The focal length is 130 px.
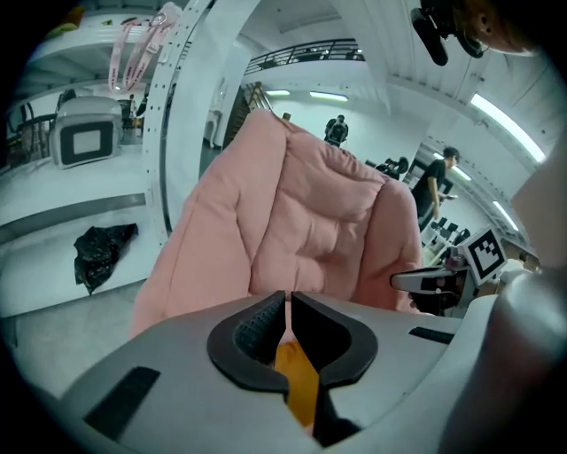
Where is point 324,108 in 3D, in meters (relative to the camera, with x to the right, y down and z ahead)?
(1.055, -3.336, 3.014)

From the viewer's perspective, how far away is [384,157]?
2597mm

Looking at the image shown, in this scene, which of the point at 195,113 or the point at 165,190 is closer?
the point at 195,113

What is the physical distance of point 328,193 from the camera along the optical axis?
1.242 ft

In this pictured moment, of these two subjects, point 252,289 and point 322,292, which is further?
point 322,292

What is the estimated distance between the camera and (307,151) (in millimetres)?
342

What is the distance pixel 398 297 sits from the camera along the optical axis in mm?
306

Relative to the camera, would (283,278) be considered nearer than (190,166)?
Yes

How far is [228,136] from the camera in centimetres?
234.7

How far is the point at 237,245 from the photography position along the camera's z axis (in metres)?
0.256

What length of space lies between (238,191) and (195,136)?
0.708 metres

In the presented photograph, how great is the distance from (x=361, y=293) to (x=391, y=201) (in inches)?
13.29

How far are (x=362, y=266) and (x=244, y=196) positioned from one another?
421mm

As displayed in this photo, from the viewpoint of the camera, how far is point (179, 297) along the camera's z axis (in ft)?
0.426

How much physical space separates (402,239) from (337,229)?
0.216 metres

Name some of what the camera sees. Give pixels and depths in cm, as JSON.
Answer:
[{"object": "armchair", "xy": [291, 222], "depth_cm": 37.1}]

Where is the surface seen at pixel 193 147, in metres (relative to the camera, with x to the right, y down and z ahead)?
(-0.549, -0.460, 0.625)

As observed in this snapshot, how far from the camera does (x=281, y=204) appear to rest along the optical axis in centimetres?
36.6
